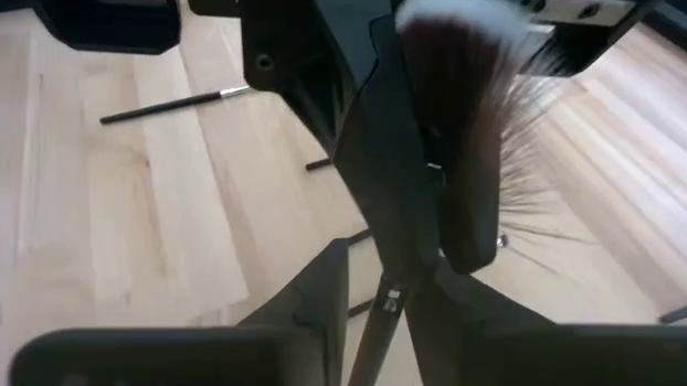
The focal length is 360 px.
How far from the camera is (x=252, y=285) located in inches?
9.29

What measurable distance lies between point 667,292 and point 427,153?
10.96 inches

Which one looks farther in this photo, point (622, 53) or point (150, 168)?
point (622, 53)

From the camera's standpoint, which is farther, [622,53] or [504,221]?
[622,53]

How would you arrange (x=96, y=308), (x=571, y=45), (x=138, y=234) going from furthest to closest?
(x=138, y=234), (x=96, y=308), (x=571, y=45)

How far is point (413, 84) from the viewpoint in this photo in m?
0.07

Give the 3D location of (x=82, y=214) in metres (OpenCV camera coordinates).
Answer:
(-0.191, 0.016, 0.259)

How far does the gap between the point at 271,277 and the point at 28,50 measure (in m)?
0.35

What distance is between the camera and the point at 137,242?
0.25 meters

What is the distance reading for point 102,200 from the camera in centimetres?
26.6

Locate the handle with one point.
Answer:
(377, 315)

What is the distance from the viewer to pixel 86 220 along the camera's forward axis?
256mm

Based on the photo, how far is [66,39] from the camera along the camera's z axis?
100 millimetres

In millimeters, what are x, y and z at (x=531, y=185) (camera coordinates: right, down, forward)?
(153, -6, 292)

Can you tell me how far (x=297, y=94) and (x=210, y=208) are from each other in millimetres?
188

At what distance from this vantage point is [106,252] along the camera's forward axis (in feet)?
0.80

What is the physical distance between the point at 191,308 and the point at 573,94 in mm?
390

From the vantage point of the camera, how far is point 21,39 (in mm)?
366
